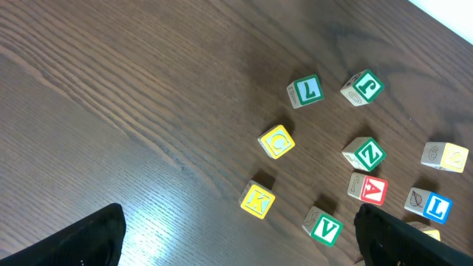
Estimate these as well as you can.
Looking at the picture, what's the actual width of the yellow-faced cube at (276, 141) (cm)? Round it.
roughly 3 cm
